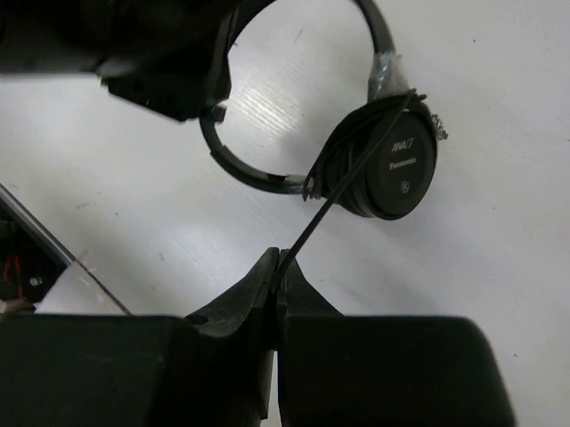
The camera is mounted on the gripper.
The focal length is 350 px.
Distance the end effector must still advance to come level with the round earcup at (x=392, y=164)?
3 in more.
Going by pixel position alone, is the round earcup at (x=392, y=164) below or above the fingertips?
The round earcup at (x=392, y=164) appears above the fingertips in the camera image.
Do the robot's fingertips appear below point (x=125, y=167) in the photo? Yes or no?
Yes.
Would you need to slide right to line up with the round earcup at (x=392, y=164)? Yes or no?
Yes.
